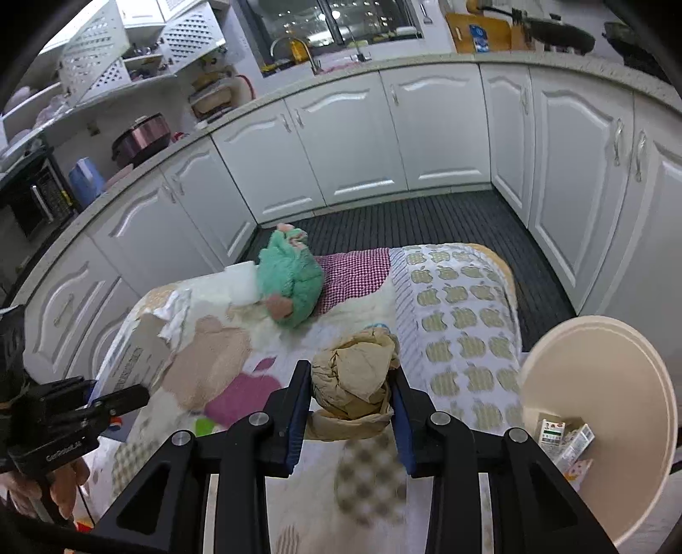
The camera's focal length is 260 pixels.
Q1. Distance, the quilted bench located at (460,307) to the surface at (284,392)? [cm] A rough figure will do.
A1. 15 centimetres

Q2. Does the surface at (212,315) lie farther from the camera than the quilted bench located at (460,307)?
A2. yes

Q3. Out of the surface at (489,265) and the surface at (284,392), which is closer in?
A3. the surface at (284,392)

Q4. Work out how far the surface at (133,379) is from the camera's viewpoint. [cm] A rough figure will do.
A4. 15 centimetres

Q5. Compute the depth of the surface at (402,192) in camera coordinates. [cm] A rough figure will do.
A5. 129 centimetres

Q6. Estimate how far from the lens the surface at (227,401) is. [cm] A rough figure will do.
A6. 20 centimetres

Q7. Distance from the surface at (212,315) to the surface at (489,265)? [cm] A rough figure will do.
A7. 31 centimetres

